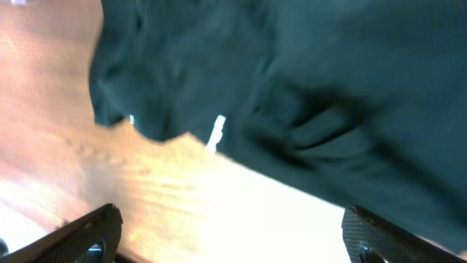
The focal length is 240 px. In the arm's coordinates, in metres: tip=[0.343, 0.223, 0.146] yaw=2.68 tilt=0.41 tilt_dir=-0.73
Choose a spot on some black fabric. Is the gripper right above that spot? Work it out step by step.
Black fabric: at (331, 77)
Going straight down, the gripper lands at: (294, 120)
Gap right in the picture ≈ 0.028 m
Gap up in the picture ≈ 0.044 m
Picture right, in the arm's axes = (cos(yaw), sin(yaw)) = (cos(2.68), sin(2.68)) = (-0.895, 0.445)
Picture up, in the arm's axes = (-sin(yaw), cos(yaw)) = (-0.445, -0.895)
Move = gap right × picture right + gap up × picture up = 0.028 × (-0.895, 0.445) + 0.044 × (-0.445, -0.895) = (-0.045, -0.027) m
Goal = tip + move = (0.343, 0.223) + (-0.045, -0.027) = (0.298, 0.196) m
Length of the move = √((-0.045)² + (-0.027)²) = 0.052 m
Lined up (within 0.02 m)? 0.052 ≥ 0.02, so no
